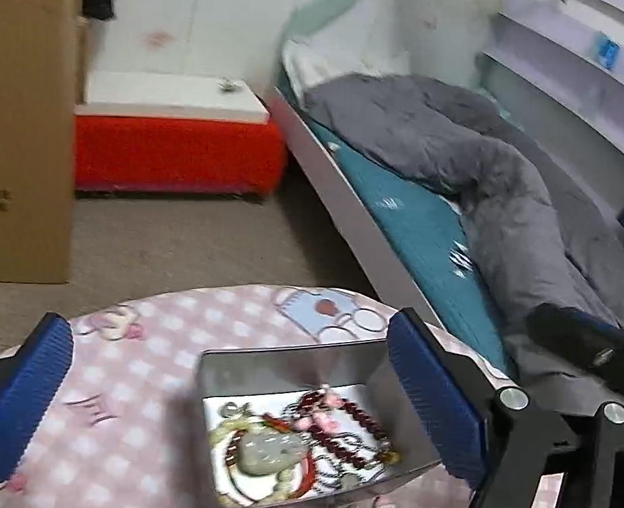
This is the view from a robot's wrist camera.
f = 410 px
> Give the 3D distance separating the point at column 309, row 5 and the point at column 65, row 160. Answer in a sentence.
It comes to 1.16 m.
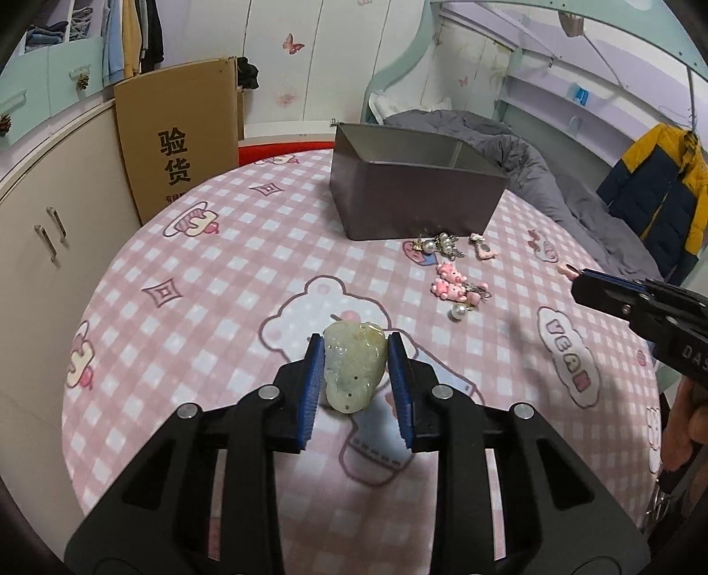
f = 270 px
> Give the 3D distance separating the point at column 513, row 93 and the point at column 359, row 250. Answer in a sentence.
It comes to 2.32 m.
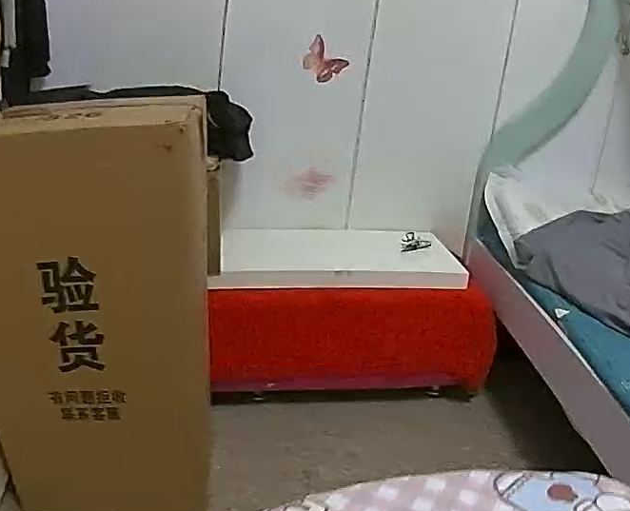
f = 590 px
> Give the 3D distance separating the point at column 584, row 161 and the point at column 529, row 488. Answer in a sentence.
It comes to 1.61 m.
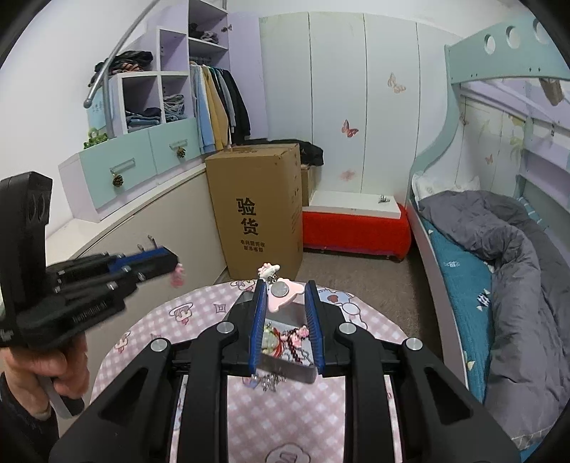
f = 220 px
> Give the 3D distance separating the point at column 457, row 317 and the point at column 280, row 93. Answer in a sentence.
It comes to 1.70 m.
